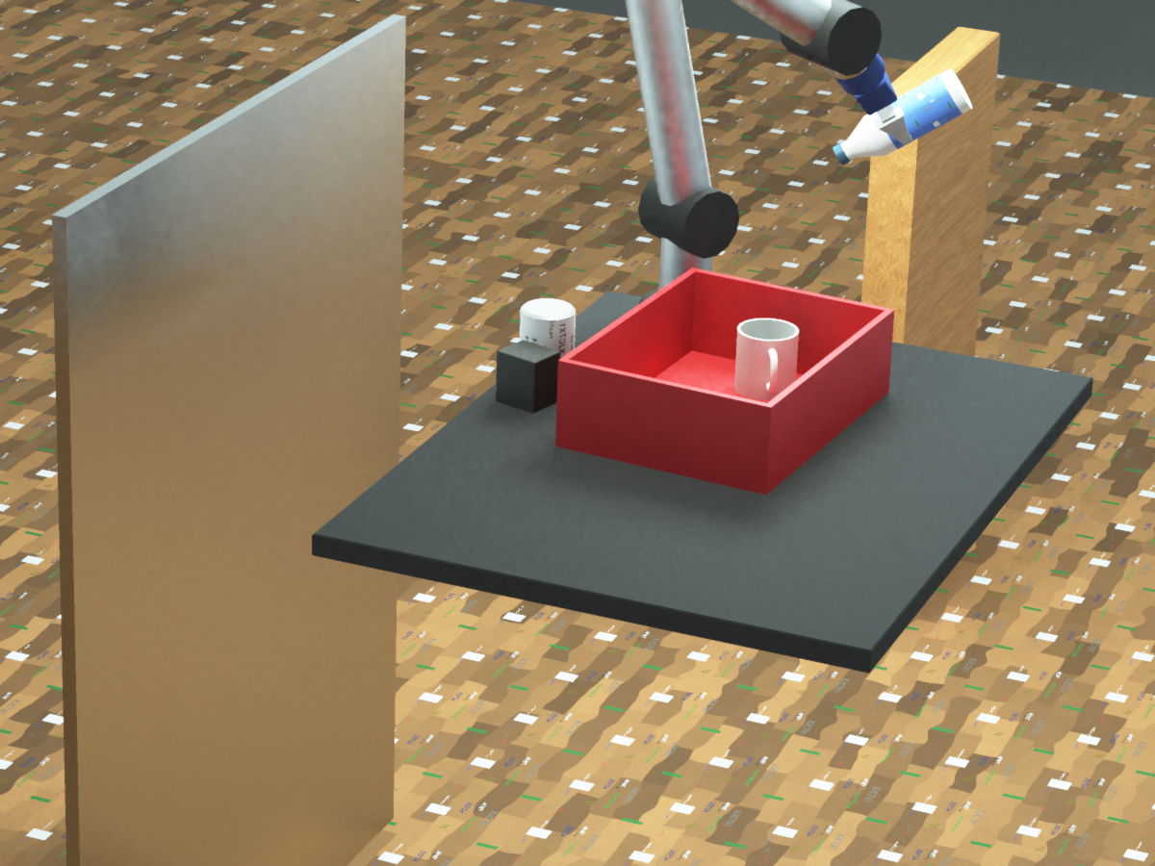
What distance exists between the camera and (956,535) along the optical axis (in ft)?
15.315

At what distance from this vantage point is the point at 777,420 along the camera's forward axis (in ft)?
15.566

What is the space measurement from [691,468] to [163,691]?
0.807 m

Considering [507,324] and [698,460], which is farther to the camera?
[507,324]

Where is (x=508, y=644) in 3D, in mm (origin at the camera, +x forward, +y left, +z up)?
(6491, 118, -364)

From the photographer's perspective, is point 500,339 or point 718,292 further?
point 500,339

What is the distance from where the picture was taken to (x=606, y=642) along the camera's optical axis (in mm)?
6511

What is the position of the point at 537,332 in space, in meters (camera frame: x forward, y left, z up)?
(5.017, 0.053, 0.134)

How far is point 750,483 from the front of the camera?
476.8cm

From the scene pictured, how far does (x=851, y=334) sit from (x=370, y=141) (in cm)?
77.5

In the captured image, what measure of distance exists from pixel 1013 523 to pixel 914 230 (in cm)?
92.7

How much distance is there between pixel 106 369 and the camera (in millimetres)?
4744

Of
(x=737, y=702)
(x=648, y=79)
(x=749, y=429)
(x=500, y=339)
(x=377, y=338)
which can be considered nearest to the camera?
(x=749, y=429)

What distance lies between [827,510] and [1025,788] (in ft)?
4.861

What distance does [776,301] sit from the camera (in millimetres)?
5115

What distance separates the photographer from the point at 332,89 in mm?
5217

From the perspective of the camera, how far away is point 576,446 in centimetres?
487.1

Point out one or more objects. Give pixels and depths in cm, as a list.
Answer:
- box [526, 376]: 497.0 cm
